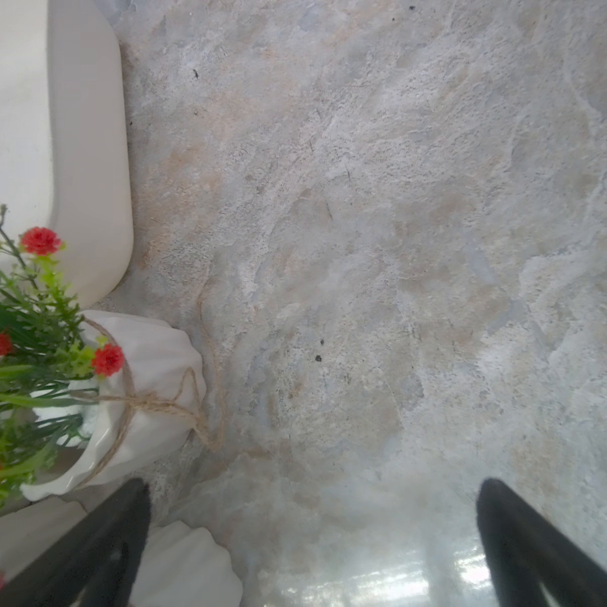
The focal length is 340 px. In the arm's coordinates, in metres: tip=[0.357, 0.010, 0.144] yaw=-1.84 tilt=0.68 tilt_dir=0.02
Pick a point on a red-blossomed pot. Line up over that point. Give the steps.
Red-blossomed pot: pixel (162, 355)
Spot straight below the gripper: (367, 426)
Error right in the picture ≈ -0.121 m
Error up in the picture ≈ 0.041 m
Picture right, in the arm's axes = (cos(yaw), sin(yaw)) = (cos(-1.84), sin(-1.84)) = (-0.266, -0.964)
Picture up, in the arm's axes = (-sin(yaw), cos(yaw)) = (0.964, -0.266)
Move = error right × picture right + error up × picture up = -0.121 × (-0.266, -0.964) + 0.041 × (0.964, -0.266) = (0.072, 0.106) m
Target = tip + move = (0.357, 0.010) + (0.072, 0.106) = (0.429, 0.116) m
Length of the move = √(0.072² + 0.106²) = 0.128 m
Lined up before moving (within 0.02 m)? 0.128 ≥ 0.02, so no
